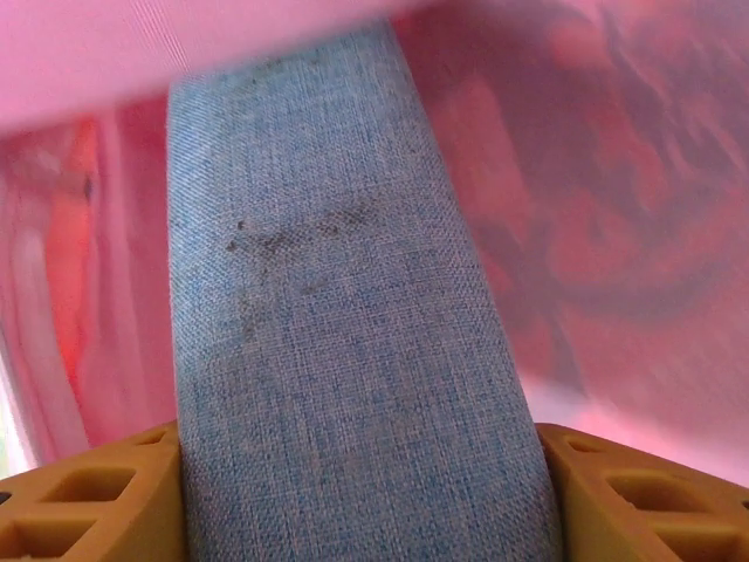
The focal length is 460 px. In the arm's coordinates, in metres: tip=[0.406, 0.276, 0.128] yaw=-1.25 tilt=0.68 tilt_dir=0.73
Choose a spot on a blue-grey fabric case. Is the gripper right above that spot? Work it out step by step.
Blue-grey fabric case: at (328, 351)
Spot straight below the gripper: (375, 444)
Offset right in the image ~ -0.004 m
Offset up in the image ~ 0.019 m
Image right, in the arm's axes = (cos(yaw), sin(yaw)) = (cos(-1.25), sin(-1.25)) = (0.315, -0.949)
Image up, in the arm's axes = (-sin(yaw), cos(yaw)) = (0.949, 0.315)
Move = offset right * image right + offset up * image up = -0.004 * (0.315, -0.949) + 0.019 * (0.949, 0.315) = (0.017, 0.010) m
New position = tip + move = (0.406, 0.276) + (0.017, 0.010) = (0.423, 0.286) m
Distance to move = sqrt(0.017**2 + 0.010**2) = 0.01972 m
Lined up (within 0.02 m)? 0.01972 < 0.02, so yes
